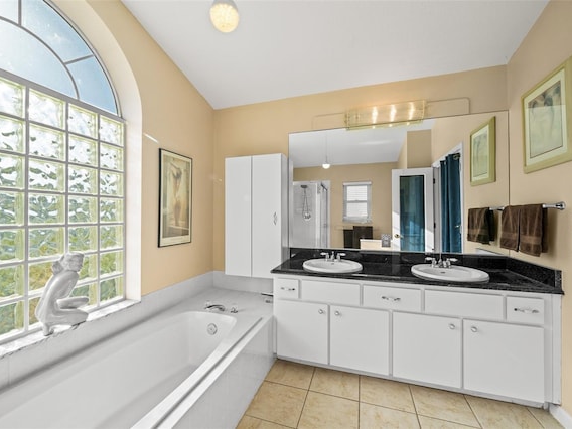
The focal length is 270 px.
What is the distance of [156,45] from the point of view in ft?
7.51

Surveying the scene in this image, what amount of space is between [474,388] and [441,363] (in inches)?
9.1

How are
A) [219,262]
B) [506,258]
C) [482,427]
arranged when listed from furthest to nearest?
[219,262]
[506,258]
[482,427]

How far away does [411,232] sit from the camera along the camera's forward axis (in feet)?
7.78

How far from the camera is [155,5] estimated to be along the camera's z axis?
1.97 m

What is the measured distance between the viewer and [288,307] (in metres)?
2.16

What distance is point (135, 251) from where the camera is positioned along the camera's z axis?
7.04ft

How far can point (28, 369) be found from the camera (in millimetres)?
1415

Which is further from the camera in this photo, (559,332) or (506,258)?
(506,258)

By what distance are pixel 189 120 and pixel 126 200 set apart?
1.04 metres

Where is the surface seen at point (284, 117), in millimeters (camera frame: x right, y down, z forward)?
(-15, -1020, 2787)

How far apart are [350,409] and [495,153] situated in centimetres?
221

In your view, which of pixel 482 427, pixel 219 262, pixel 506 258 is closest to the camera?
pixel 482 427

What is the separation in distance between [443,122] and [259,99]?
5.86 ft

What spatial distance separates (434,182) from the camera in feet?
7.61

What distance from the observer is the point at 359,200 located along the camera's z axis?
2.49m

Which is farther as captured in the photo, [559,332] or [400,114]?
[400,114]

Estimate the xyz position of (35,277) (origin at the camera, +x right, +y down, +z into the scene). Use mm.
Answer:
(-1515, 381, 1608)

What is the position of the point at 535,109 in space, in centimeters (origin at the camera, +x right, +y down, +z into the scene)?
(164, -69, 175)

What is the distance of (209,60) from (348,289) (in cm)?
233

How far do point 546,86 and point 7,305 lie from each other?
342cm

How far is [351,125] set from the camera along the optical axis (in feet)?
8.34

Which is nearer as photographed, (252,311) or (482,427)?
(482,427)
